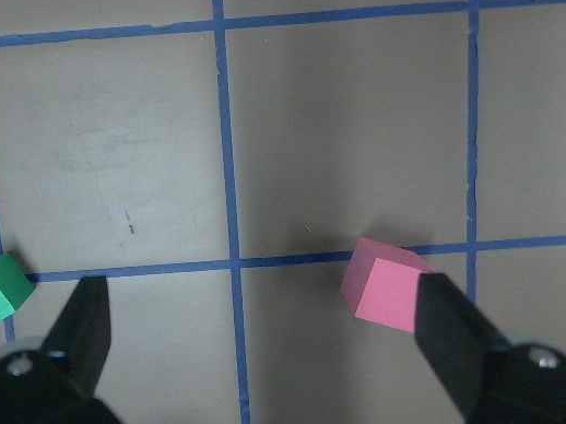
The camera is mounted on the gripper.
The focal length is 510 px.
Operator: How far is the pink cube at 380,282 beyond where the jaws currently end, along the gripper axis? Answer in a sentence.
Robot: The axial distance from the jaws to the pink cube at 380,282 is 0.279 m.
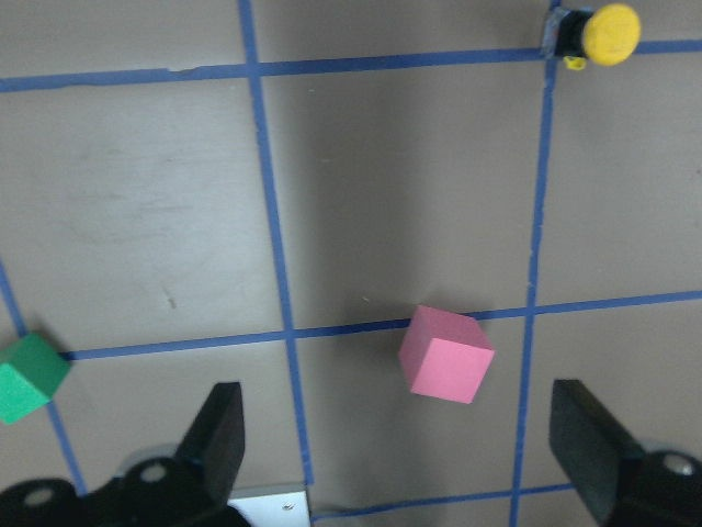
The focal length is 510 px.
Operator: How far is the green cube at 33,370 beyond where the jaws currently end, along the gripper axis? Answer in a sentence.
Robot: The axial distance from the jaws to the green cube at 33,370 is 0.254 m.
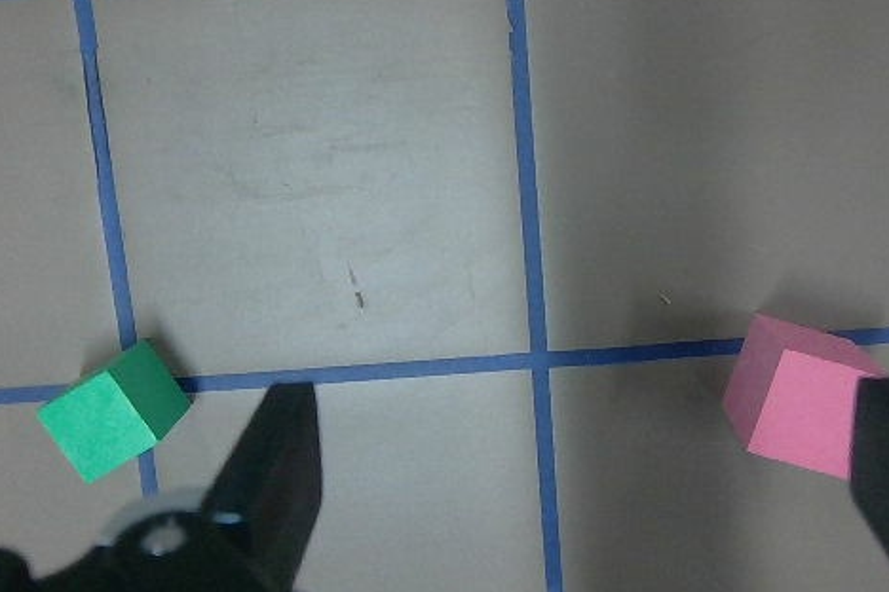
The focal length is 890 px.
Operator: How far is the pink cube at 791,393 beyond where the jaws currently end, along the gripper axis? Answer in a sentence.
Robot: The axial distance from the jaws to the pink cube at 791,393 is 0.279 m.
